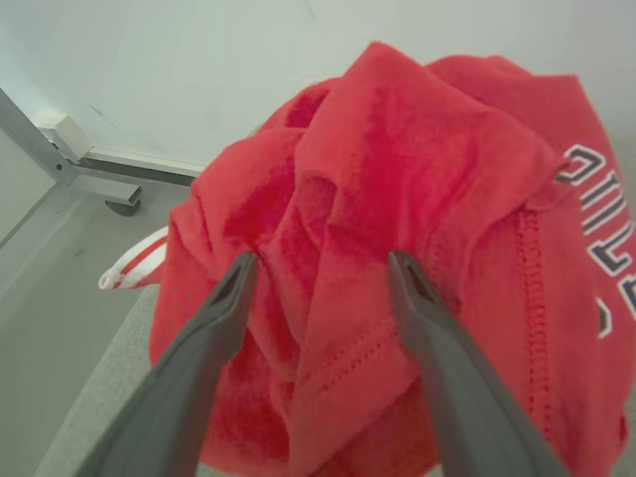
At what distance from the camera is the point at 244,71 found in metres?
0.437

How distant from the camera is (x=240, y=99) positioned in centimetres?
47.0

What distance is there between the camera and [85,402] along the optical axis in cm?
17.3

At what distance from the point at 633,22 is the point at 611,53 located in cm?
2.9

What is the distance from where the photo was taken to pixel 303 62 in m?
0.405

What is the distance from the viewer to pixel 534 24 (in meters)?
0.313

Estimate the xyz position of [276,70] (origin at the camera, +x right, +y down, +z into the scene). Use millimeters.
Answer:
(-53, -218, 423)

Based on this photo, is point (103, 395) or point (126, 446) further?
point (103, 395)

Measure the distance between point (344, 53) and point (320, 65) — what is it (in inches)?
1.35

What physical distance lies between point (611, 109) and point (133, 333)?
50.7cm

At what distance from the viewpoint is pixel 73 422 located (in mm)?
168

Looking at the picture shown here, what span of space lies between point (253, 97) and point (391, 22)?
0.206 m

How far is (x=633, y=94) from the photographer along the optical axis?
330 mm

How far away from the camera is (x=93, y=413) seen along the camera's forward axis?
0.166 meters

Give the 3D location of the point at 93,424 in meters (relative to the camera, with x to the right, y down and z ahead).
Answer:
(-0.120, 0.099, 0.163)

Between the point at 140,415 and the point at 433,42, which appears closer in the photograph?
the point at 140,415

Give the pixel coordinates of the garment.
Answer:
(424, 185)
